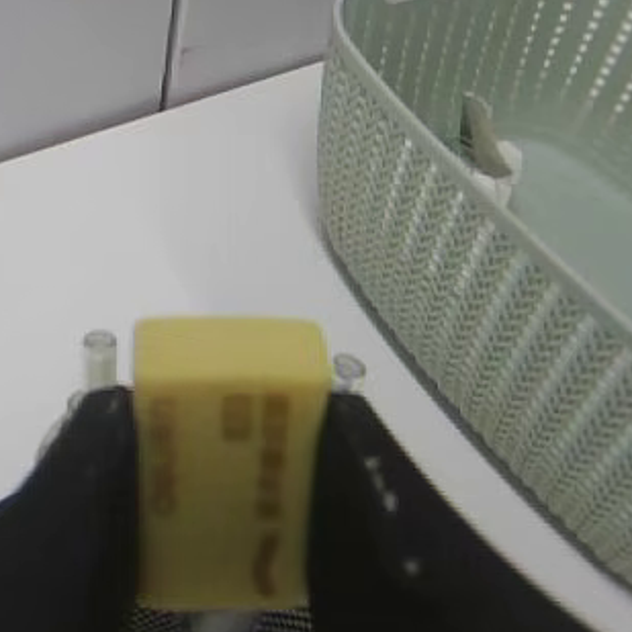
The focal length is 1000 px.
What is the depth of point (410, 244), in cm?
29.0
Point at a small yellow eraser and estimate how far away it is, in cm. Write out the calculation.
Location: (230, 401)
Edges: (232, 320), (232, 608)
Size in the image = 608 - 320 = 288 px
True size ≈ 3.3 cm
Depth = focal length · true size / size in the image = 1000 · 3.3 / 288 = 11.5 cm
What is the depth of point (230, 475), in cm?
10.9
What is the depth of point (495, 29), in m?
0.375
